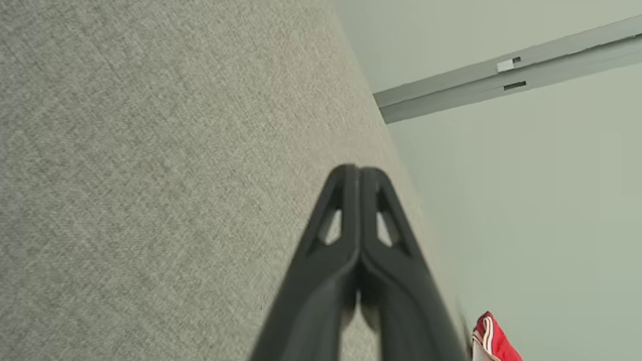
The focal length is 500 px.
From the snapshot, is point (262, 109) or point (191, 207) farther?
point (262, 109)

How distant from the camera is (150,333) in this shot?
0.170 meters

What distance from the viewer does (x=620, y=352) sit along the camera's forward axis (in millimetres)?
1030

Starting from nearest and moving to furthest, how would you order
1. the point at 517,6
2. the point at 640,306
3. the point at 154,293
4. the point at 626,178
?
the point at 154,293 < the point at 517,6 < the point at 626,178 < the point at 640,306

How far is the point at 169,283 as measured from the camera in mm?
180

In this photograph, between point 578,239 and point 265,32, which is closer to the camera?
point 265,32

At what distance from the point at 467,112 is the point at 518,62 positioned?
109 mm

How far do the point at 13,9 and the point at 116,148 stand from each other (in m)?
0.051

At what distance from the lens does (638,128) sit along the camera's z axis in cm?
70.5

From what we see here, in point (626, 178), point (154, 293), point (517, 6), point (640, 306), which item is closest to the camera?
point (154, 293)

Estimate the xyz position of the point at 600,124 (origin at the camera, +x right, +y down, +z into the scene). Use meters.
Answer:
(0.416, -0.084, 0.715)

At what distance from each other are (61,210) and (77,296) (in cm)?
2.6

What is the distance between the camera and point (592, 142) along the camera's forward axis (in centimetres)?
73.7

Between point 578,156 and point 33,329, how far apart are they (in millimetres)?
787

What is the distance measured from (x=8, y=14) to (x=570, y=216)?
869mm

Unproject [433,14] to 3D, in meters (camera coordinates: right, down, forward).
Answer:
(0.154, -0.228, 0.661)

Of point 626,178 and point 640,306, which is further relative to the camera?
point 640,306

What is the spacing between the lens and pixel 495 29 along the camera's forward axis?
2.155ft

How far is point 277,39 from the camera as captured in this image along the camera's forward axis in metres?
0.280

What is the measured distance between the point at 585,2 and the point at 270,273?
58.6 cm

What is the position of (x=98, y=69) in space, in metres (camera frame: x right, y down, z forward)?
(-0.075, -0.038, 0.166)

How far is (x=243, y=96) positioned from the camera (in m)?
0.237

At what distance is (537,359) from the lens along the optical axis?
1.098 m
